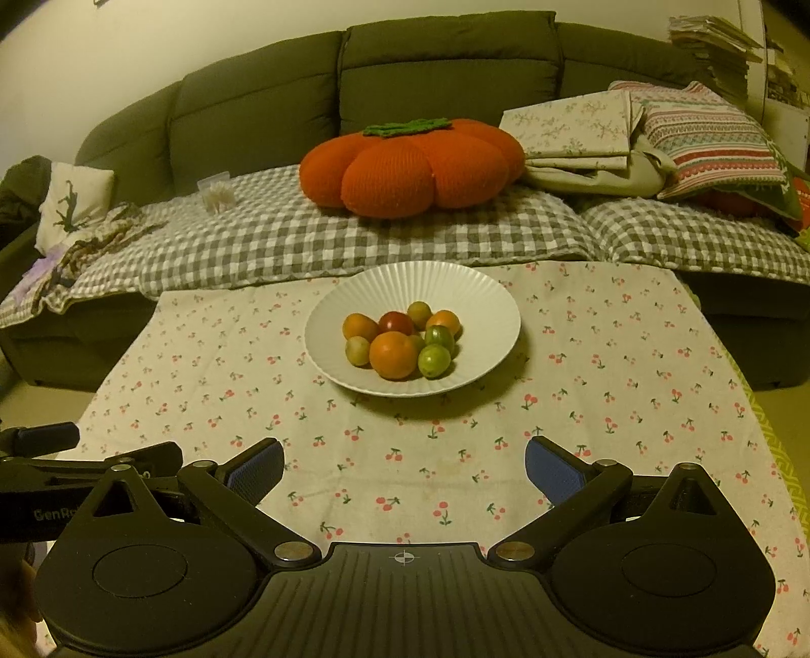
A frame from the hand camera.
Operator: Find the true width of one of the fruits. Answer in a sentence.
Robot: The width across one of the fruits works out to 0.041 m.
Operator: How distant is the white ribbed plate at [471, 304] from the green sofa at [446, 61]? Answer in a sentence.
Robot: The vector from the green sofa to the white ribbed plate has a length of 0.771 m.
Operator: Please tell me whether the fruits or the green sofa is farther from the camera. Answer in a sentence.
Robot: Ranking the fruits and the green sofa by depth, the farther comes out as the green sofa.
